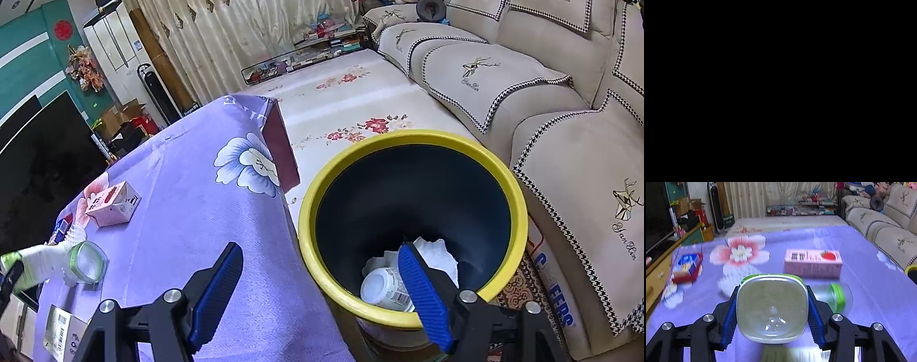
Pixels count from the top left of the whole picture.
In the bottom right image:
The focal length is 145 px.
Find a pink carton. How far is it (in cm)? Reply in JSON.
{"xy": [813, 262], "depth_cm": 28.2}
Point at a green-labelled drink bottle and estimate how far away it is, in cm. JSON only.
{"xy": [772, 309], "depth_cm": 8.8}
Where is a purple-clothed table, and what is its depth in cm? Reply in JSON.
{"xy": [878, 312], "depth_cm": 19.5}
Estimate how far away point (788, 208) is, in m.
2.527
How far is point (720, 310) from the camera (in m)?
0.082
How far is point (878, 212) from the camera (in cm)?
148.1
